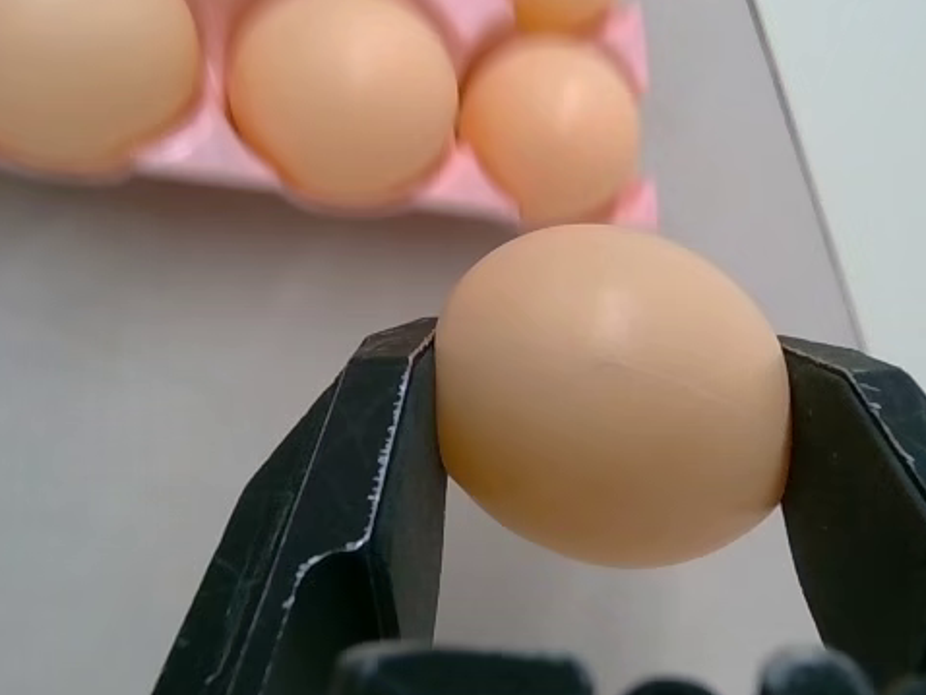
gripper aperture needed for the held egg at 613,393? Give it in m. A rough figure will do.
0.04

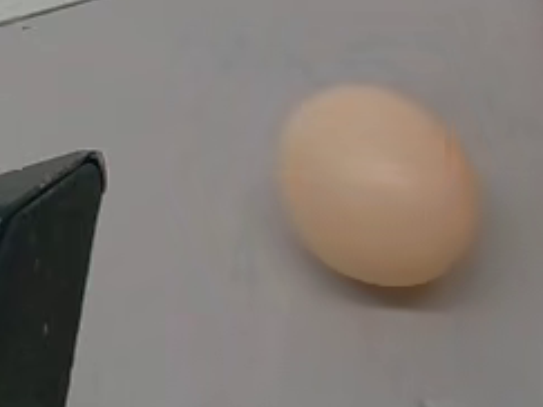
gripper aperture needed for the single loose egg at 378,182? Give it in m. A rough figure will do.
0.04

